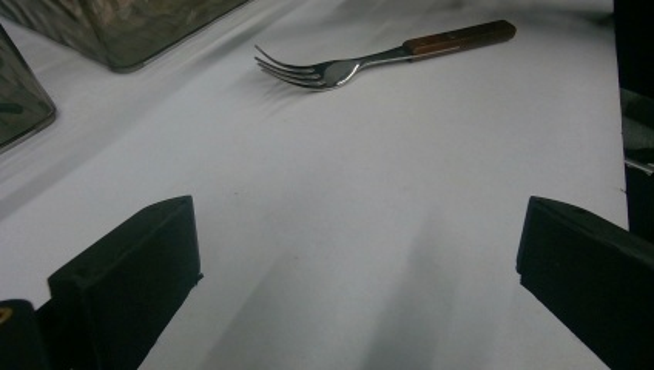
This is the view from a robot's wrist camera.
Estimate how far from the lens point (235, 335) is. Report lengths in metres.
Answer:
0.113 m.
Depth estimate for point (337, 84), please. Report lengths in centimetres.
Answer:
19.8 cm.
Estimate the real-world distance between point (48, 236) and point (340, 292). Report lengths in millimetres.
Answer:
113 mm.
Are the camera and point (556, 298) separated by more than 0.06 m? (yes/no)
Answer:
Yes.
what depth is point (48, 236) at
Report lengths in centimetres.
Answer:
12.6 cm.
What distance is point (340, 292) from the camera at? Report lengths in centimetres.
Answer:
12.6 cm.
